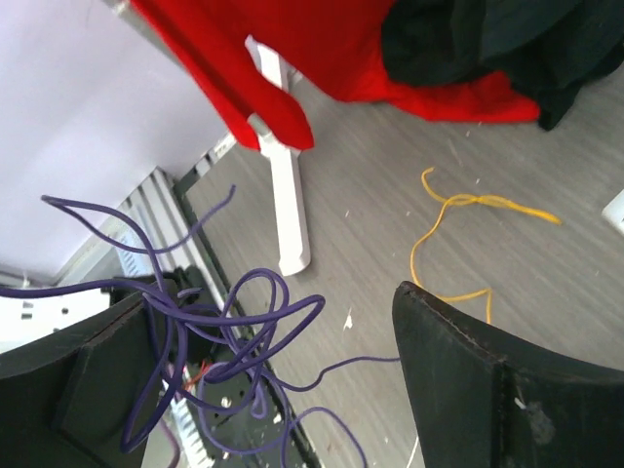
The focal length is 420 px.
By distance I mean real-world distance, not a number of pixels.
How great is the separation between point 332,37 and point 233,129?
14.5cm

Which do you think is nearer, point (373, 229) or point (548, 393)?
point (548, 393)

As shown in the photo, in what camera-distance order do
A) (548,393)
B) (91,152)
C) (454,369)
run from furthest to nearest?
(91,152) > (454,369) > (548,393)

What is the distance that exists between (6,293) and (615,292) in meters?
0.502

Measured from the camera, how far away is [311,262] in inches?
18.90

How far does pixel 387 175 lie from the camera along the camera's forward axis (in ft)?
1.547

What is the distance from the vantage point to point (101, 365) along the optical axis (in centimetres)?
8.9

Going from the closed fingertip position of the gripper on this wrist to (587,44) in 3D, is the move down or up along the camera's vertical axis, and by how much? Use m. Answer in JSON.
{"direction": "up", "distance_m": 0.101}

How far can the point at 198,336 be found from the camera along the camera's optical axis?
0.475 metres

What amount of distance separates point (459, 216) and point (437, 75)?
0.134m

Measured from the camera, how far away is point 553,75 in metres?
0.224

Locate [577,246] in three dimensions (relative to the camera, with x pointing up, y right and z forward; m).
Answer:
(-0.010, 0.221, 0.360)

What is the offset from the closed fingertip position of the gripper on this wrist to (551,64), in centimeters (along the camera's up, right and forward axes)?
(10.3, 12.8, 6.4)

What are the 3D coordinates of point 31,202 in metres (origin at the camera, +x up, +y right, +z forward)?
(0.048, -0.425, 0.614)

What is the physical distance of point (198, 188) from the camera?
24.34 inches

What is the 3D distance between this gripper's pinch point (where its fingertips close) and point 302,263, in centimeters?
31.3

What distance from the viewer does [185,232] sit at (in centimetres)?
59.8

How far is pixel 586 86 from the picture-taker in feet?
1.317

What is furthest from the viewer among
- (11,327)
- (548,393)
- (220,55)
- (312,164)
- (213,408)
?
(312,164)

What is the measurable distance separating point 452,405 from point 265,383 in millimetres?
388

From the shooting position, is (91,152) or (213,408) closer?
(213,408)

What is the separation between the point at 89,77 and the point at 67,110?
0.056m

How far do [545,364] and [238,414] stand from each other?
433 millimetres

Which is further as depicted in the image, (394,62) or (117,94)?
(117,94)

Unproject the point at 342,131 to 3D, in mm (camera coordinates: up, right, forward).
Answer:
(126, 37, 523)

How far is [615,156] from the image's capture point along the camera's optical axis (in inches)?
14.55

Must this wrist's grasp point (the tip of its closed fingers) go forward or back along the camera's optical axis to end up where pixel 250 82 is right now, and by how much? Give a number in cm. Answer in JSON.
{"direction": "forward", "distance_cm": 19.3}
